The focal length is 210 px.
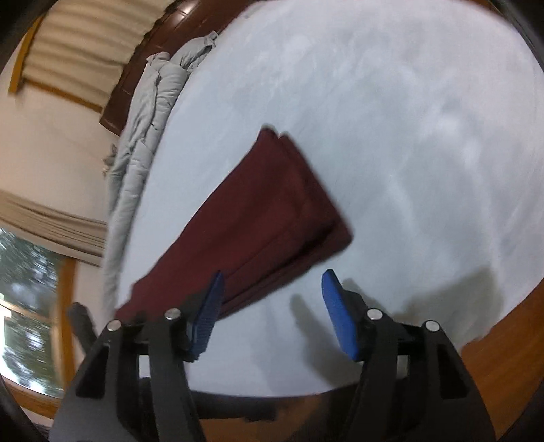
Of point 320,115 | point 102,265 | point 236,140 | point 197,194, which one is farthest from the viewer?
point 102,265

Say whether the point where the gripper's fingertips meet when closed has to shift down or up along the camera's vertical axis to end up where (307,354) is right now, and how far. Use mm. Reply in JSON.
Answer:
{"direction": "down", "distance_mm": 72}

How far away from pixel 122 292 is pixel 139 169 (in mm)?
623

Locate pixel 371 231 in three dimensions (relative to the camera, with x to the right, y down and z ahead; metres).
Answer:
(0.068, 0.006, 0.134)

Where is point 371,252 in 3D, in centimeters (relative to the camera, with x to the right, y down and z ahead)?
(6.7, 2.0, 13.1)

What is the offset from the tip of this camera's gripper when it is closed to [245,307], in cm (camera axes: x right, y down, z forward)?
(-3.0, 5.3, 7.8)

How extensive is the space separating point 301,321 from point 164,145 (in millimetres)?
972

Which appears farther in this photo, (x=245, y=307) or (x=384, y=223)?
(x=245, y=307)

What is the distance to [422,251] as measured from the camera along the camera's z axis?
10.5 cm

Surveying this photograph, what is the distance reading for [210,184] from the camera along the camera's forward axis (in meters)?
0.329

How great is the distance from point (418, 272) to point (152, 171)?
1056 mm

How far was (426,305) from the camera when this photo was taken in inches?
3.73

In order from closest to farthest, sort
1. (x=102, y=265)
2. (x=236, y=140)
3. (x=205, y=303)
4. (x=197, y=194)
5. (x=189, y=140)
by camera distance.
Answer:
(x=205, y=303)
(x=236, y=140)
(x=197, y=194)
(x=189, y=140)
(x=102, y=265)

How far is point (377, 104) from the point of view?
0.492ft

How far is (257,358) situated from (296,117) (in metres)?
0.266

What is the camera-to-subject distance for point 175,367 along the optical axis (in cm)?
4.9

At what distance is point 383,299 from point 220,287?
0.335 ft

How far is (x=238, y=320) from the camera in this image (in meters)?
0.208

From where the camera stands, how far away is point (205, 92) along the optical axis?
24.11 inches

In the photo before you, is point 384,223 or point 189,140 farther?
point 189,140

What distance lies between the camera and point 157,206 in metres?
0.589

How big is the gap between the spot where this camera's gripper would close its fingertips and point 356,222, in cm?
7.1

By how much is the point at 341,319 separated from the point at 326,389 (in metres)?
0.102

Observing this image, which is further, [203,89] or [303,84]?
[203,89]

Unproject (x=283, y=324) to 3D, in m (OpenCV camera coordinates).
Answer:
(0.009, 0.091, 0.169)

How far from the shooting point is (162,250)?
0.445m

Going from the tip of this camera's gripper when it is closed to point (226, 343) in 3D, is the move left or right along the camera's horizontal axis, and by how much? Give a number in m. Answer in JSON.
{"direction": "left", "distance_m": 0.057}
